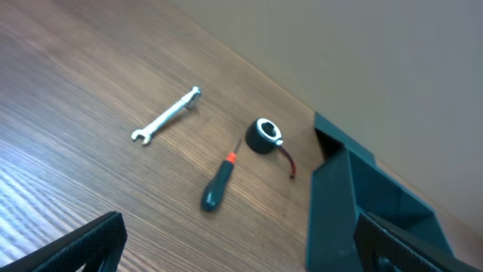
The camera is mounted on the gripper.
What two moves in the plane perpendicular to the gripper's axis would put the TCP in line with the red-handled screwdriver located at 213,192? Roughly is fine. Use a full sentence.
The gripper should go 3 centimetres to the left and 10 centimetres down.
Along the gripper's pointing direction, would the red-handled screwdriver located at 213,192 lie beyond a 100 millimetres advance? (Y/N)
Y
